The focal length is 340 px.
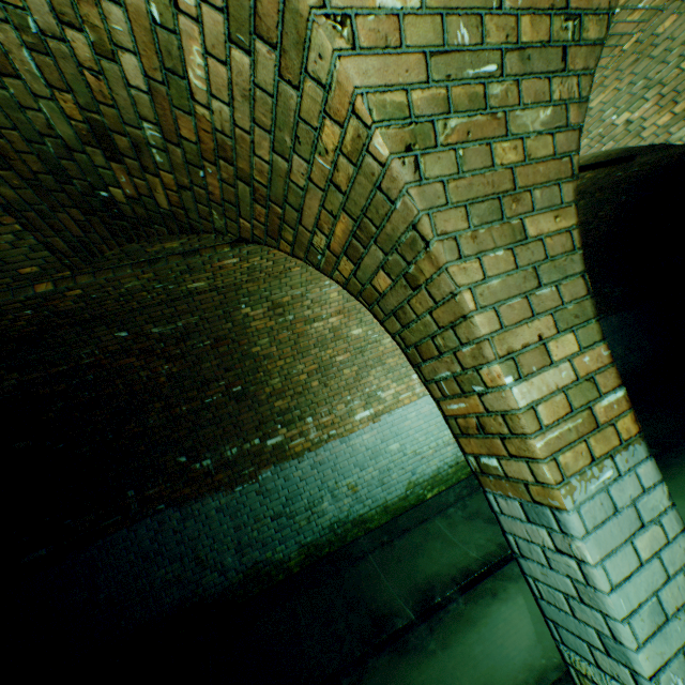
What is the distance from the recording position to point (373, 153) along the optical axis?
3.65 ft

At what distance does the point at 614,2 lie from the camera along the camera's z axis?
1.29m

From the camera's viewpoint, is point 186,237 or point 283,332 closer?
point 186,237

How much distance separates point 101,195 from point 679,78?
5199 millimetres

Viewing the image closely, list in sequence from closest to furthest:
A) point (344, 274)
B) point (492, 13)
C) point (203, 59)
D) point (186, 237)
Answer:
point (492, 13), point (203, 59), point (344, 274), point (186, 237)

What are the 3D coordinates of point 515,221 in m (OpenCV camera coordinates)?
(0.64, -0.45, 1.27)

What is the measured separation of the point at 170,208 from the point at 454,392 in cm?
202

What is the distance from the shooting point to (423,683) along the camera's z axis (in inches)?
135

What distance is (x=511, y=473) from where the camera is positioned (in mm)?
1352

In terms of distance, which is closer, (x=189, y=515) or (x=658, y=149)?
(x=189, y=515)

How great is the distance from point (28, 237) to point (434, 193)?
2967 mm

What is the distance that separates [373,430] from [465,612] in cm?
280

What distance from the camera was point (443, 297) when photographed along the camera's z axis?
1.27 metres

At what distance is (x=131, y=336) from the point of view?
14.5 ft

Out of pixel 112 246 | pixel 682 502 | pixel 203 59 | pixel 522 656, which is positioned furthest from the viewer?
pixel 682 502

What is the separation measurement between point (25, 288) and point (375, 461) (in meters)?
5.22

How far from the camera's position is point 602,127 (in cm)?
389

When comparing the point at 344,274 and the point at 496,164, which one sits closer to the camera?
the point at 496,164

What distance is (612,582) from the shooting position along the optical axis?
114cm

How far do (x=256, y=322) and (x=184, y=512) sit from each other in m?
3.04

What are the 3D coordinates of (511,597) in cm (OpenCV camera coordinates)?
(201, 304, 407)

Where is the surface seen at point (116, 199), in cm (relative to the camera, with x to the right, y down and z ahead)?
(-145, -92, 219)

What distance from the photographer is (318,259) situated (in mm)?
1845
